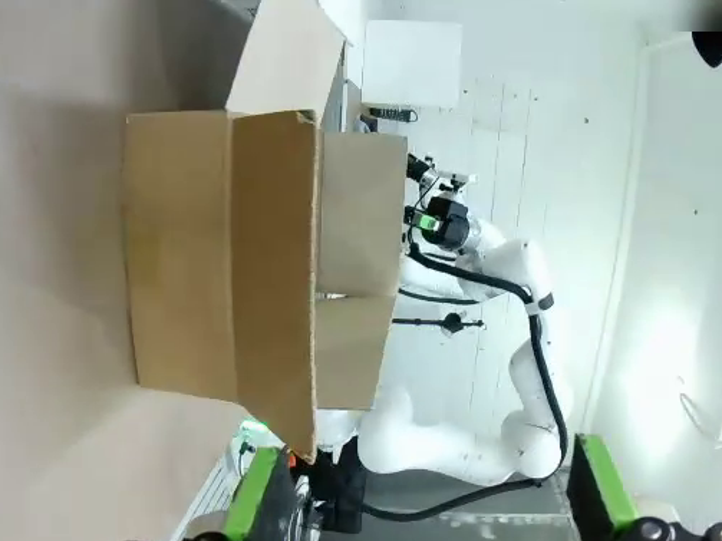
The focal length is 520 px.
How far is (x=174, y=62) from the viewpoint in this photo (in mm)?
472

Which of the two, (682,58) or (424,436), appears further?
(682,58)

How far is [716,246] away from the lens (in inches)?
89.51

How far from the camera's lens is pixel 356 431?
109.0cm

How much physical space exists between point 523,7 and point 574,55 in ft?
1.587

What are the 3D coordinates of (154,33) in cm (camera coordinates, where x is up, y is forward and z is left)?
(21.9, 42.4, 19.3)

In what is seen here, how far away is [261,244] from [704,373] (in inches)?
109.04

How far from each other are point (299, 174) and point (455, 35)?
6.879 feet

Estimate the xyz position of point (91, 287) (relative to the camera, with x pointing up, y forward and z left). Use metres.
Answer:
(-0.012, 0.380, 0.217)

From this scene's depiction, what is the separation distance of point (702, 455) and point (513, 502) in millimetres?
1786

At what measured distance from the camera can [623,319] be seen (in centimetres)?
345.5

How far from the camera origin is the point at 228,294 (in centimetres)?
41.5

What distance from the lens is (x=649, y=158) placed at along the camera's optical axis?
3.086 meters

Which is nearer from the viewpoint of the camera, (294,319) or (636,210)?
(294,319)

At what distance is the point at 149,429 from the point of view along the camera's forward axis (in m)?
0.480

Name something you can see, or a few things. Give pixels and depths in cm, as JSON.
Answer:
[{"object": "box", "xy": [223, 257], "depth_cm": 40.9}]

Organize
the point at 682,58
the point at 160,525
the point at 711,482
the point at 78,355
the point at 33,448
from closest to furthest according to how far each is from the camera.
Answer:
the point at 33,448, the point at 78,355, the point at 160,525, the point at 711,482, the point at 682,58

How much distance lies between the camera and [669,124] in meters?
2.770
